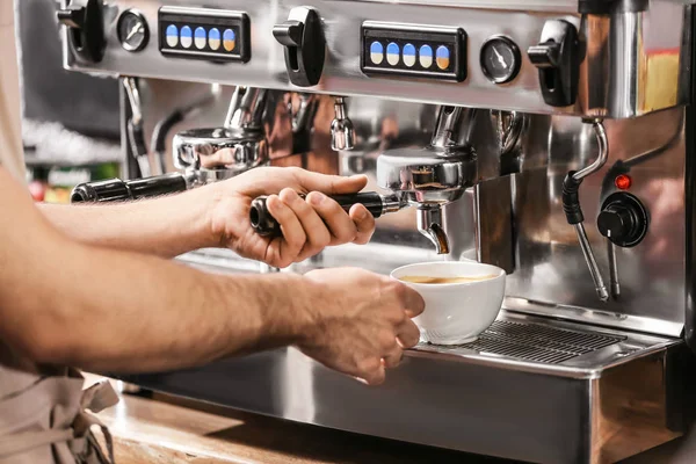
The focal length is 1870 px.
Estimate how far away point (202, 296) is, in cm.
151.8
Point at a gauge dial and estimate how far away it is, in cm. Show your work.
Position in the image: (500, 59)
Edge pixels: (497, 36), (504, 82)
Size in pixels = √((504 - 497)² + (82 - 36)²) = 47 px
Actual size ≈ 4.4 cm
Depth = focal length × actual size / size in pixels = 1870 × 4.4 / 47 = 175.1 cm
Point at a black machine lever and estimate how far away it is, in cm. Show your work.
Position in the image: (343, 201)
Edge pixels: (249, 219), (397, 200)
Size in pixels = √((397 - 249)² + (219 - 200)²) = 149 px
Actual size ≈ 14.4 cm
Depth = focal length × actual size / size in pixels = 1870 × 14.4 / 149 = 180.7 cm
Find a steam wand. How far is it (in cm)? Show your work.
Position in the image: (577, 210)
Edge pixels: (593, 120), (602, 301)
Size in pixels = √((602 - 593)² + (301 - 120)²) = 181 px
Actual size ≈ 17.6 cm
Depth = focal length × actual size / size in pixels = 1870 × 17.6 / 181 = 181.8 cm
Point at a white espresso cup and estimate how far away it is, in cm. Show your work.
Position in the image: (455, 299)
Edge pixels: (391, 276), (501, 303)
Size in pixels = √((501 - 391)² + (303 - 276)²) = 113 px
Actual size ≈ 10.9 cm
Depth = focal length × actual size / size in pixels = 1870 × 10.9 / 113 = 180.4 cm
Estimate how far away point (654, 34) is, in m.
1.69
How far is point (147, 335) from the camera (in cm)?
148.5
